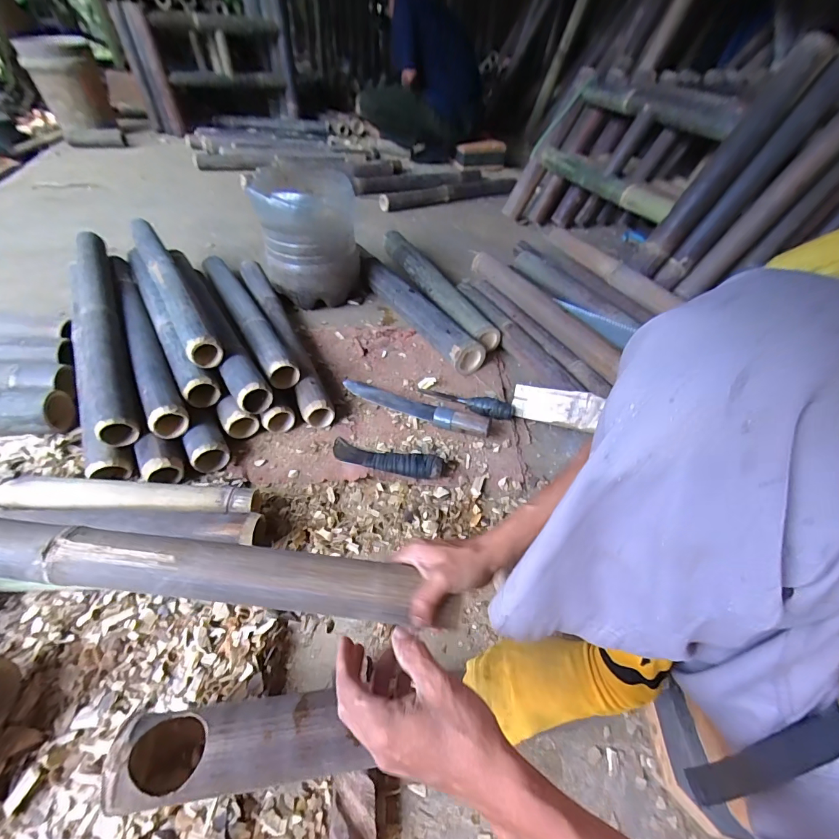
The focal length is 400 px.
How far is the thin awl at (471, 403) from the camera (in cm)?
82.9
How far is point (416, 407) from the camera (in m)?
0.791
